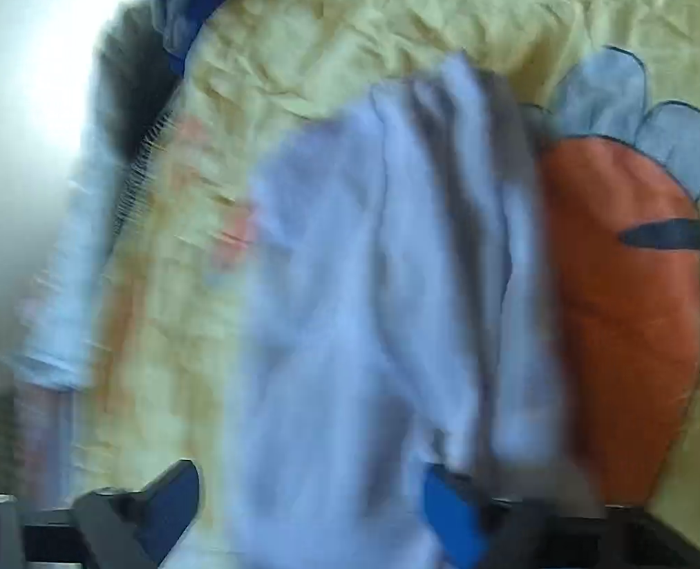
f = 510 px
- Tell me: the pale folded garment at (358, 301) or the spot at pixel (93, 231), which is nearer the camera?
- the pale folded garment at (358, 301)
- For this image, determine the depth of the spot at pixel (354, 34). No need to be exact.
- 31 cm
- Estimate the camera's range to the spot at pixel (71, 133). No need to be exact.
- 170 cm
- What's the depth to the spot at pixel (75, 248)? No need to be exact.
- 98 cm
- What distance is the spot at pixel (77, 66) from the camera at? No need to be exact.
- 162 cm
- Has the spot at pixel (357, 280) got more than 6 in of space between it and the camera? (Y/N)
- Y
